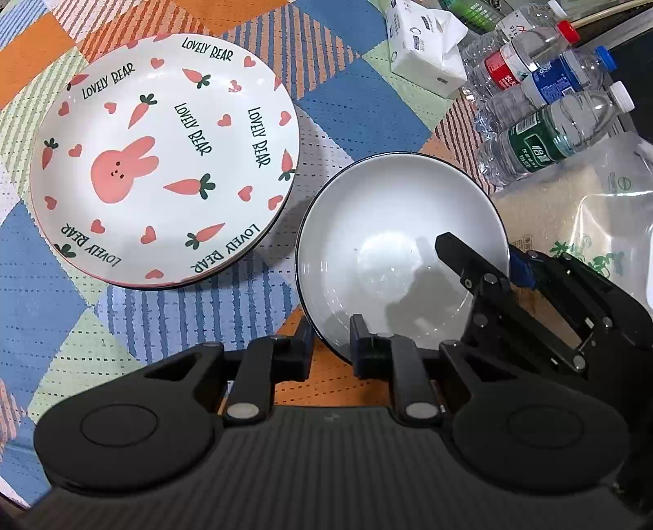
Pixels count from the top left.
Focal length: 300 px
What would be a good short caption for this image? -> Gripper above a bowl and bunny plate
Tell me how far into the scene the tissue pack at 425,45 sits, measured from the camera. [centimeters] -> roughly 28.3 centimeters
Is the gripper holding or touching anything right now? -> It doesn't appear to be holding anything, though its open jaws are over or near the rim of the white bowl.
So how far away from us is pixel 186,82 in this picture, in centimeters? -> roughly 19.6 centimeters
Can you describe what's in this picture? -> A black robotic gripper is over a patchwork-patterned cloth with a rabbit-and-carrot plate, a white bowl, a tissue pack, several plastic bottles and a clear bag.
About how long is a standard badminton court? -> A standard badminton court is about 13.4 metres (44 feet) long.
